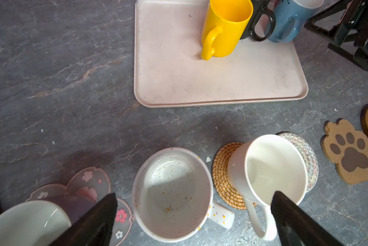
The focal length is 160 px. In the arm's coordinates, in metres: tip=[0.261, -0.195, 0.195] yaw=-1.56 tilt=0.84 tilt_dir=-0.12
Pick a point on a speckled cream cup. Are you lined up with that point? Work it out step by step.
Speckled cream cup: pixel (173, 193)
Spot straight below the gripper: (177, 185)
Offset right in the picture ≈ -0.006 m
Offset up in the picture ≈ -0.011 m
Picture right, in the arm's axes = (cos(yaw), sin(yaw)) = (cos(-1.56), sin(-1.56)) = (0.011, -1.000)
Picture up, in the arm's axes = (-sin(yaw), cos(yaw)) = (1.000, 0.011)
Move = offset right × picture right + offset up × picture up = -0.006 × (0.011, -1.000) + (-0.011) × (1.000, 0.011) = (-0.011, 0.006) m
Target = tip + move = (0.261, -0.195) + (-0.011, 0.006) = (0.250, -0.189) m
Length of the move = √((-0.011)² + 0.006²) = 0.013 m
Lined up (within 0.02 m)? 0.013 < 0.02, so yes
